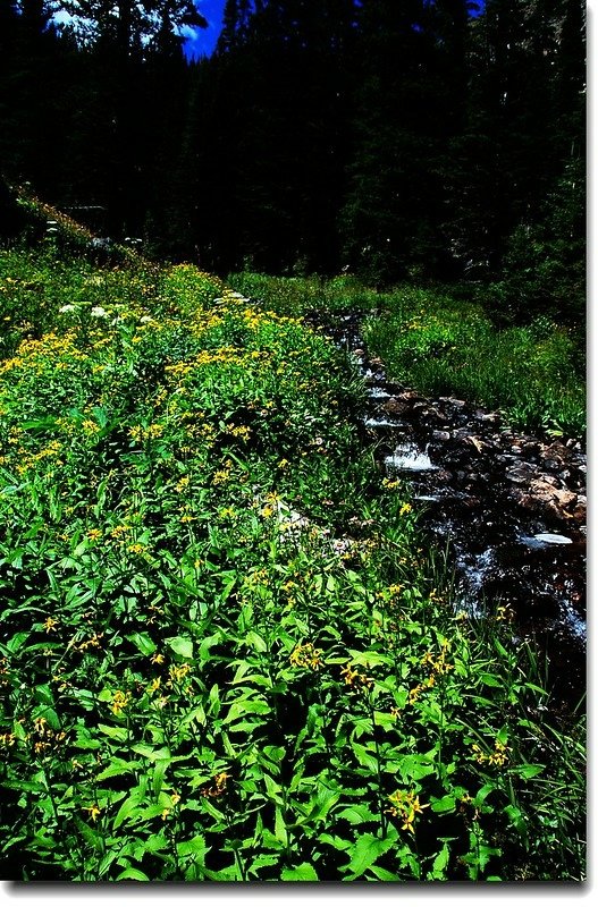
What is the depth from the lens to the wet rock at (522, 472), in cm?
534.4
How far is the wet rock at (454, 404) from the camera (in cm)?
740.2
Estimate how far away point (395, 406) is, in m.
6.906
